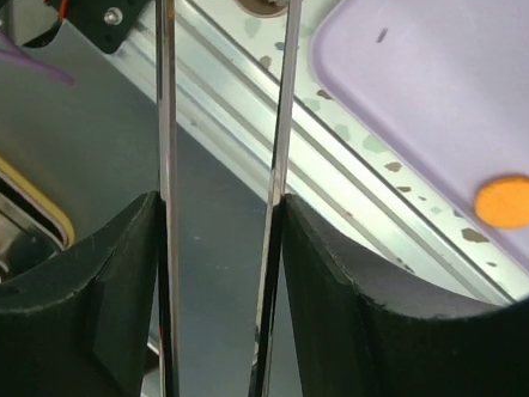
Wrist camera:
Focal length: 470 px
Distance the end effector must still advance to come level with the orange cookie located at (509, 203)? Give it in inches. 3.6 inches.
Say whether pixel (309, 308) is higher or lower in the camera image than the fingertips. Lower.
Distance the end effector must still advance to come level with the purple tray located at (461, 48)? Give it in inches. 5.7 inches.
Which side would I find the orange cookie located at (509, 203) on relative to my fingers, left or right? Right.
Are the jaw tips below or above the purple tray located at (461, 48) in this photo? Below.
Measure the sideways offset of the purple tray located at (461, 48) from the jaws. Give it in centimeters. Right by 14.4 centimeters.
